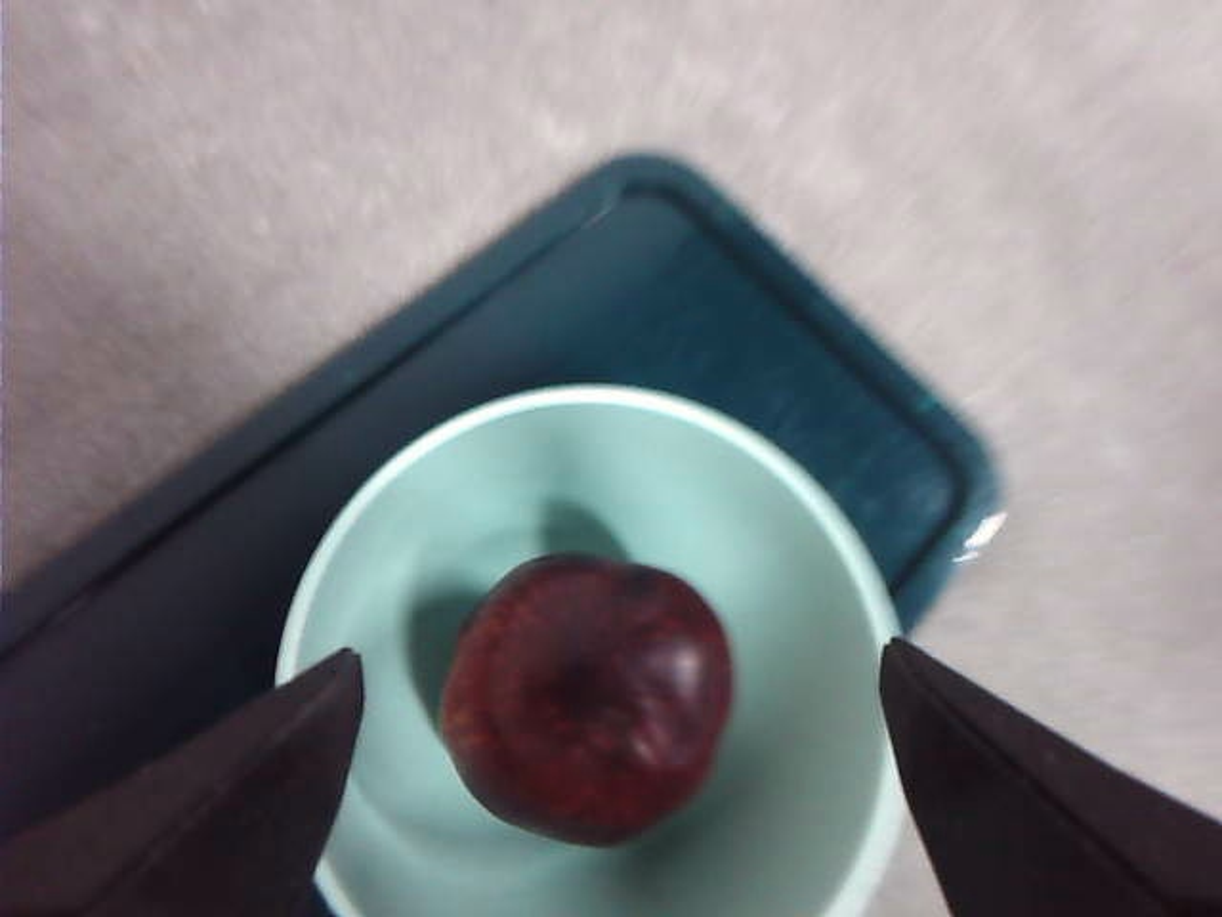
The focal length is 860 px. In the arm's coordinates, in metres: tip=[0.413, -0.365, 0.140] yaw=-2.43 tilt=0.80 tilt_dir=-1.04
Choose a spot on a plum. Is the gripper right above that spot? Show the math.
Plum: at (589, 698)
Spot straight below the gripper: (581, 722)
Error right in the picture ~ 0.002 m
Error up in the picture ~ 0.005 m
Picture right, in the arm's axes = (cos(yaw), sin(yaw)) = (cos(-2.43), sin(-2.43)) = (-0.757, -0.653)
Picture up, in the arm's axes = (-sin(yaw), cos(yaw)) = (0.653, -0.757)
Move = error right * picture right + error up * picture up = 0.002 * (-0.757, -0.653) + 0.005 * (0.653, -0.757) = (0.002, -0.005) m
Target = tip + move = (0.413, -0.365) + (0.002, -0.005) = (0.415, -0.370) m
Length of the move = sqrt(0.002**2 + (-0.005)**2) = 0.005 m
Lined up (within 0.02 m)? 0.005 < 0.02, so yes
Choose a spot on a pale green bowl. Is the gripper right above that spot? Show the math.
Pale green bowl: at (787, 554)
Spot straight below the gripper: (581, 722)
Error right in the picture ~ 0.050 m
Error up in the picture ~ 0.041 m
Picture right, in the arm's axes = (cos(yaw), sin(yaw)) = (cos(-2.43), sin(-2.43)) = (-0.757, -0.653)
Picture up, in the arm's axes = (-sin(yaw), cos(yaw)) = (0.653, -0.757)
Move = error right * picture right + error up * picture up = 0.050 * (-0.757, -0.653) + 0.041 * (0.653, -0.757) = (-0.011, -0.064) m
Target = tip + move = (0.413, -0.365) + (-0.011, -0.064) = (0.402, -0.429) m
Length of the move = sqrt((-0.011)**2 + (-0.064)**2) = 0.065 m
Lined up (within 0.02 m)? 0.065 >= 0.02, so no
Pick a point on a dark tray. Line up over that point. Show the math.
Dark tray: at (764, 352)
Spot straight below the gripper: (581, 722)
Error right in the picture ~ 0.063 m
Error up in the picture ~ 0.120 m
Picture right, in the arm's axes = (cos(yaw), sin(yaw)) = (cos(-2.43), sin(-2.43)) = (-0.757, -0.653)
Picture up, in the arm's axes = (-sin(yaw), cos(yaw)) = (0.653, -0.757)
Move = error right * picture right + error up * picture up = 0.063 * (-0.757, -0.653) + 0.120 * (0.653, -0.757) = (0.031, -0.132) m
Target = tip + move = (0.413, -0.365) + (0.031, -0.132) = (0.444, -0.497) m
Length of the move = sqrt(0.031**2 + (-0.132)**2) = 0.136 m
Lined up to begin with (within 0.02 m)? 0.136 >= 0.02, so no
